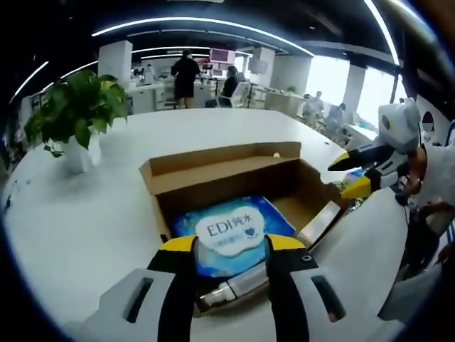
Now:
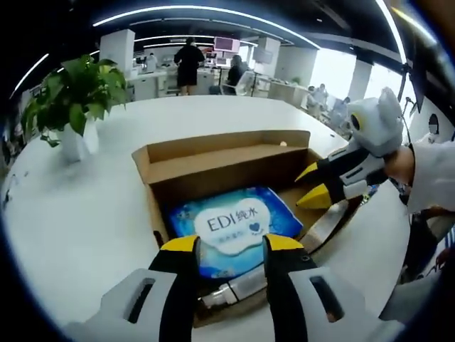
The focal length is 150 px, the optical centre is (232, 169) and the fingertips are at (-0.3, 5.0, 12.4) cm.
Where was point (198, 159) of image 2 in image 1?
[198, 171]
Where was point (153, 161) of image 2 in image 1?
[157, 174]
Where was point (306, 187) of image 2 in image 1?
[298, 195]
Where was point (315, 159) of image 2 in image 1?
[305, 169]
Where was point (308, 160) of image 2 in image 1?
[300, 169]
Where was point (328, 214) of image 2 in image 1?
[317, 218]
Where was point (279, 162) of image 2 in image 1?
[272, 172]
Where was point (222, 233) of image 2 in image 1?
[221, 238]
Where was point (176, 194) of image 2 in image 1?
[179, 204]
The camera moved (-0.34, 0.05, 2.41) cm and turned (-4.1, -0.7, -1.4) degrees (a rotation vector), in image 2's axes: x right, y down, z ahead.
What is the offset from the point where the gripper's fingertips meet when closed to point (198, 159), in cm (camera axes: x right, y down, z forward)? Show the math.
In image 1: (198, 171)
Lens distortion: small
Corrected for the turn = (198, 171) rotated by (4.1, 0.7, 1.4) degrees = (200, 159)
Parallax in x = 200 − 198 = 2 px, too small to triangulate
Depth by eye ≈ 26.3 cm
Right of the camera ≈ -6.1 cm
Down from the camera ≈ -1.9 cm
From the fingertips = (right, down, depth) − fingertips = (-6.1, -1.9, 26.3) − (-0.3, 5.0, 12.4) = (-5.8, -6.9, 13.9) cm
Would the fingertips close on that exact spot? no
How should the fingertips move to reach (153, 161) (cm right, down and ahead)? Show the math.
In image 1: (157, 174)
Lens distortion: small
Corrected for the turn = (157, 174) rotated by (4.1, 0.7, 1.4) degrees = (159, 161)
Parallax in x = 159 − 153 = 6 px, too small to triangulate
Depth by eye ≈ 28.0 cm
Right of the camera ≈ -16.4 cm
Down from the camera ≈ -1.7 cm
From the fingertips = (right, down, depth) − fingertips = (-16.4, -1.7, 28.0) − (-0.3, 5.0, 12.4) = (-16.1, -6.7, 15.6) cm
Would the fingertips close on that exact spot? no
